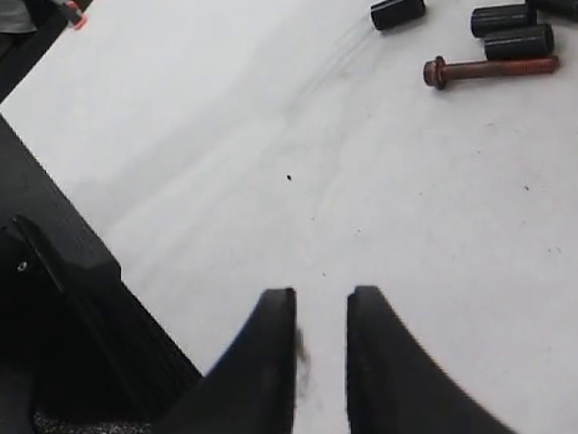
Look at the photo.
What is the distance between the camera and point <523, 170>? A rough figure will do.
The depth is 30 centimeters.
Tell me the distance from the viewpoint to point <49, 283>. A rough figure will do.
I'd estimate 46 centimeters.
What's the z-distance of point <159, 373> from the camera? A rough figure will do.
Roughly 37 centimeters from the viewpoint.
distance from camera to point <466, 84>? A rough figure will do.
Looks like 34 centimeters.
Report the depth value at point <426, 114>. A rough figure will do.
About 35 centimeters from the camera.
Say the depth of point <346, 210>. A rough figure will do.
Somewhere near 35 centimeters.
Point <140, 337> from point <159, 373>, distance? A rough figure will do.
Best guess: 3 centimeters.
